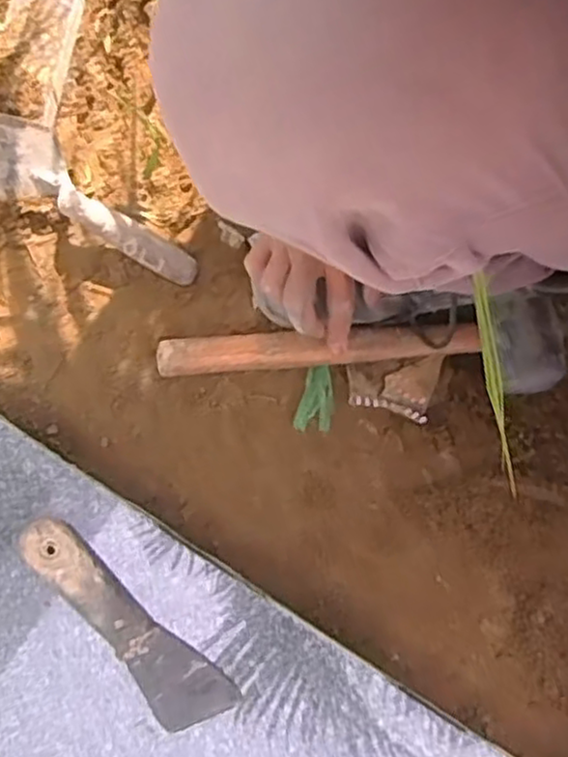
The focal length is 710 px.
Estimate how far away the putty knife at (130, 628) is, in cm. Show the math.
Edges: (25, 531), (212, 719)
True span across the line of sight ≈ 17.2 cm
Apparent span = sqrt((212 - 25)^2 + (719 - 531)^2) = 265 px
Depth = focal length * true span / apparent span = 710 * 17.2 / 265 = 46.1 cm
